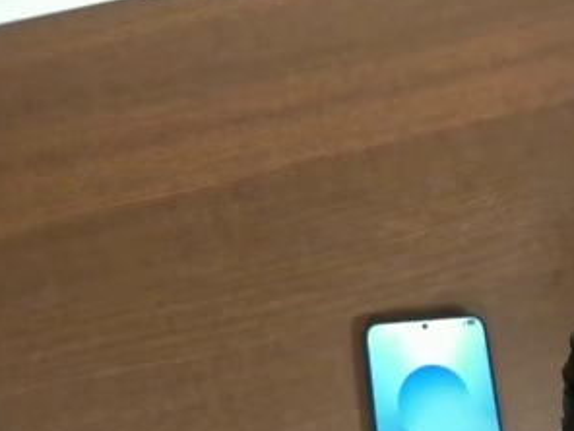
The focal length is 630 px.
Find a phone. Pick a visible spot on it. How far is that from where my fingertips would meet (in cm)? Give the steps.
Where the fingertips would meet: pixel (264, 377), depth ≈ 9.5 cm
Phone: pixel (431, 365), depth ≈ 37.9 cm
Ahead = object depth - fingertip depth = 37.9 - 9.5 = 28.4 cm
Right of the fingertips ≈ 9.8 cm
Down from the fingertips ≈ 9.4 cm
Total distance = sqrt(ahead^2 + right^2 + down^2) = sqrt(28.4^2 + 9.8^2 + 9.4^2) = 31.5 cm
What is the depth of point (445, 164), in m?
0.42
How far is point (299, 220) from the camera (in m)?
0.41
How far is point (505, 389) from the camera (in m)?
0.38
